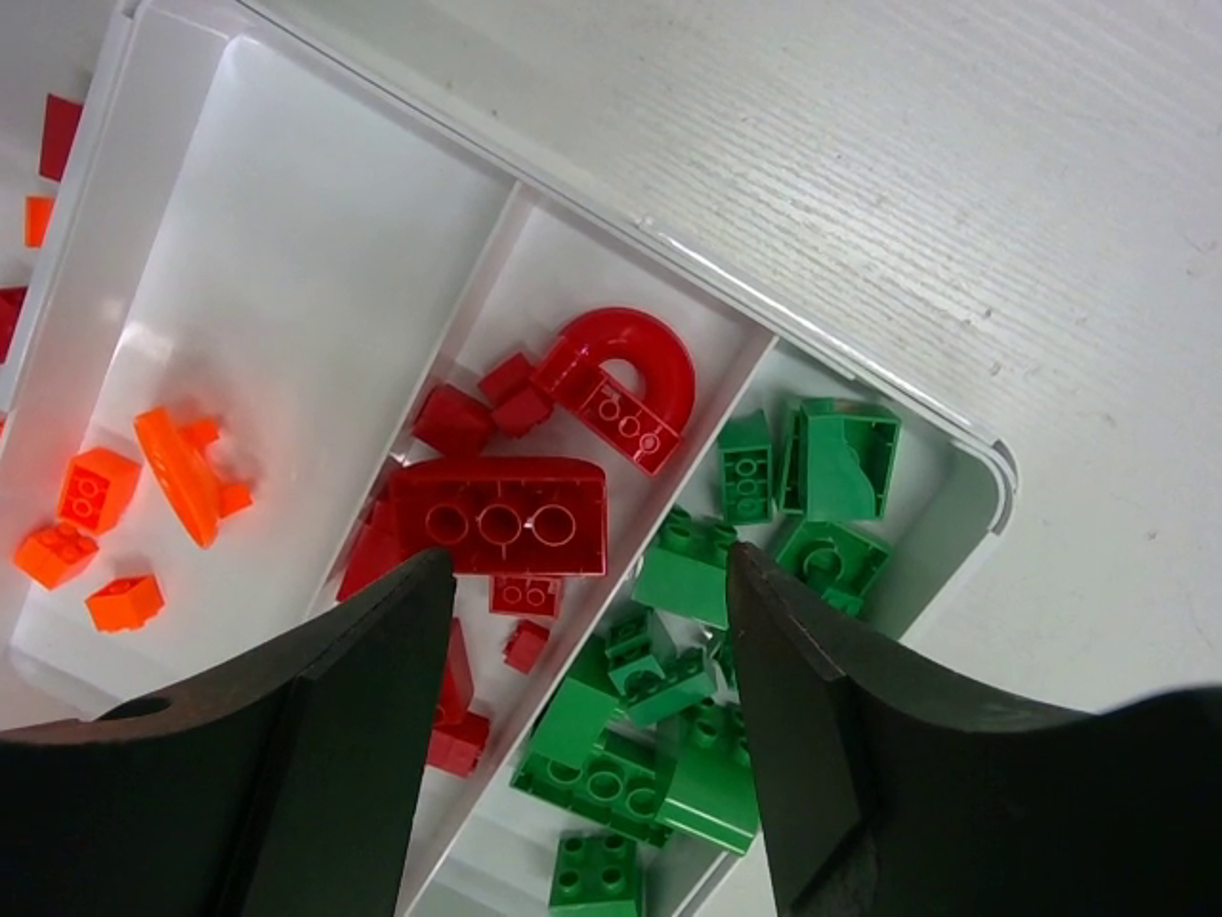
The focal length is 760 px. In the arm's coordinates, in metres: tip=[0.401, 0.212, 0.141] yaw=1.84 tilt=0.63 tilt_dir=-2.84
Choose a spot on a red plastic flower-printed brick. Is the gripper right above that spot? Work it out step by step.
Red plastic flower-printed brick: at (510, 514)
Spot straight below the gripper: (603, 472)
Gap right in the image ≈ -0.027 m
Gap up in the image ≈ -0.013 m
Image right, in the arm's axes = (cos(yaw), sin(yaw)) = (cos(1.84), sin(1.84)) = (-0.266, 0.964)
Image up, in the arm's axes = (-sin(yaw), cos(yaw)) = (-0.964, -0.266)
Move = gap right · image right + gap up · image up = -0.027 · (-0.266, 0.964) + (-0.013) · (-0.964, -0.266) = (0.020, -0.023) m
Target = tip + move = (0.401, 0.212) + (0.020, -0.023) = (0.421, 0.189) m
Distance to move = √(0.020² + (-0.023)²) = 0.030 m
Lined up (within 0.02 m)? 0.030 ≥ 0.02, so no
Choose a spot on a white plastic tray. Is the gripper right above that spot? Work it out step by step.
White plastic tray: at (287, 253)
Spot straight below the gripper: (603, 472)
Gap right in the image ≈ -0.100 m
Gap up in the image ≈ 0.064 m
Image right, in the arm's axes = (cos(yaw), sin(yaw)) = (cos(1.84), sin(1.84)) = (-0.266, 0.964)
Image up, in the arm's axes = (-sin(yaw), cos(yaw)) = (-0.964, -0.266)
Move = gap right · image right + gap up · image up = -0.100 · (-0.266, 0.964) + 0.064 · (-0.964, -0.266) = (-0.035, -0.113) m
Target = tip + move = (0.401, 0.212) + (-0.035, -0.113) = (0.366, 0.099) m
Distance to move = √((-0.035)² + (-0.113)²) = 0.118 m
Lined up (within 0.02 m)? 0.118 ≥ 0.02, so no
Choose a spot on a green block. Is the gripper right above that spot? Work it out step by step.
Green block: at (745, 440)
Spot straight below the gripper: (603, 472)
Gap right in the image ≈ 0.042 m
Gap up in the image ≈ 0.007 m
Image right, in the arm's axes = (cos(yaw), sin(yaw)) = (cos(1.84), sin(1.84)) = (-0.266, 0.964)
Image up, in the arm's axes = (-sin(yaw), cos(yaw)) = (-0.964, -0.266)
Move = gap right · image right + gap up · image up = 0.042 · (-0.266, 0.964) + 0.007 · (-0.964, -0.266) = (-0.018, 0.039) m
Target = tip + move = (0.401, 0.212) + (-0.018, 0.039) = (0.383, 0.251) m
Distance to move = √((-0.018)² + 0.039²) = 0.043 m
Lined up (within 0.02 m)? 0.043 ≥ 0.02, so no
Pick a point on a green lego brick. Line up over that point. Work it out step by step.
Green lego brick: at (596, 879)
Spot straight below the gripper: (603, 472)
Gap right in the image ≈ -0.006 m
Gap up in the image ≈ -0.159 m
Image right, in the arm's axes = (cos(yaw), sin(yaw)) = (cos(1.84), sin(1.84)) = (-0.266, 0.964)
Image up, in the arm's axes = (-sin(yaw), cos(yaw)) = (-0.964, -0.266)
Move = gap right · image right + gap up · image up = -0.006 · (-0.266, 0.964) + (-0.159) · (-0.964, -0.266) = (0.155, 0.037) m
Target = tip + move = (0.401, 0.212) + (0.155, 0.037) = (0.556, 0.249) m
Distance to move = √(0.155² + 0.037²) = 0.159 m
Already lined up (within 0.02 m)? 0.159 ≥ 0.02, so no
